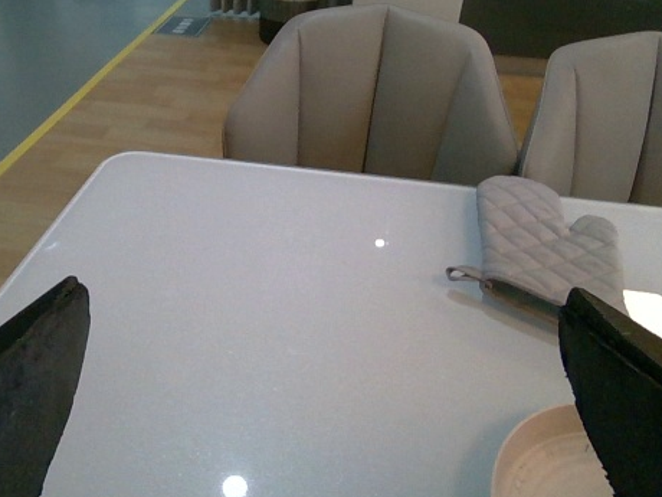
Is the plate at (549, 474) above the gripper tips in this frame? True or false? False.
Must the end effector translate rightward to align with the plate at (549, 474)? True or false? true
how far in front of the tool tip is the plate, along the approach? Estimated 18.1 centimetres.
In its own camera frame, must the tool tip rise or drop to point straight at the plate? Shift down.
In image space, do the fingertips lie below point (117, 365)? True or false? False.
